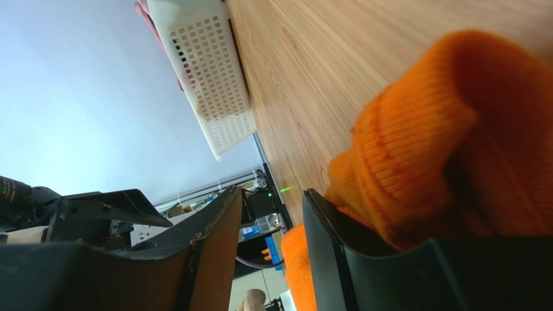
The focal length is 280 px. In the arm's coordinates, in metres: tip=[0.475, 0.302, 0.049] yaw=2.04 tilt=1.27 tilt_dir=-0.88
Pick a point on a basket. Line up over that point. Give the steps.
Basket: at (214, 71)
Going straight down, the gripper lands at: (332, 167)
Offset right in the image ≈ -0.315 m
Offset up in the image ≈ -0.221 m (measured parallel to the ground, though from here the point appears above the landing spot)
Image right, in the arm's axes = (cos(yaw), sin(yaw)) = (cos(2.04), sin(2.04)) = (-0.452, 0.892)
Image up, in the arm's axes = (-sin(yaw), cos(yaw)) = (-0.892, -0.452)
Move = offset right × image right + offset up × image up = -0.315 × (-0.452, 0.892) + (-0.221) × (-0.892, -0.452) = (0.340, -0.181) m
Target = tip + move = (0.475, 0.302) + (0.340, -0.181) = (0.815, 0.121) m
Length of the move = √(0.340² + (-0.181)²) = 0.385 m
Lined up to begin with (within 0.02 m)? 0.385 ≥ 0.02, so no
